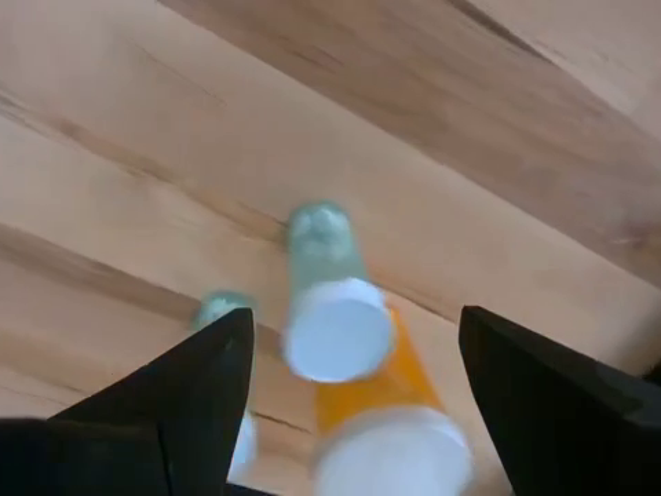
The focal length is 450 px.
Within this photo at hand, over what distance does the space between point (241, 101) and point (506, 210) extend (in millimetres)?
101

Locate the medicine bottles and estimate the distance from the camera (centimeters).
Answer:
(339,324), 9.8 centimeters

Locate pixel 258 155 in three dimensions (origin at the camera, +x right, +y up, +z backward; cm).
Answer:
(-2.4, 3.0, -14.5)

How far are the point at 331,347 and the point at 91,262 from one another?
10.5cm

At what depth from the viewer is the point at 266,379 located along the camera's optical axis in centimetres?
19.4

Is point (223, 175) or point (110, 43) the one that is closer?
point (110, 43)

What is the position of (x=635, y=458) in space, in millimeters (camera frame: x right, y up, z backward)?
(38, -26, -55)

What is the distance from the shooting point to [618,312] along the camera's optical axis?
0.640 feet

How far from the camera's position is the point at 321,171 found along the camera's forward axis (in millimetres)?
150

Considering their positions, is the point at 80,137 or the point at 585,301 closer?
the point at 80,137

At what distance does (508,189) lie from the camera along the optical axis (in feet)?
0.529

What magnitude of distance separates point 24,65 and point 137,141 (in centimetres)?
3.6

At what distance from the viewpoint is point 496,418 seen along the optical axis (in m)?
0.089

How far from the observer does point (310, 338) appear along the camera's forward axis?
0.098 metres

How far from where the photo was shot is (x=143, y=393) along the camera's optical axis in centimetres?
6.4

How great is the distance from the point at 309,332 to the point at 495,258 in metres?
0.104

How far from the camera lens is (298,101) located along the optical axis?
138 millimetres

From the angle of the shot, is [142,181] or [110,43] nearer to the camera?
[110,43]
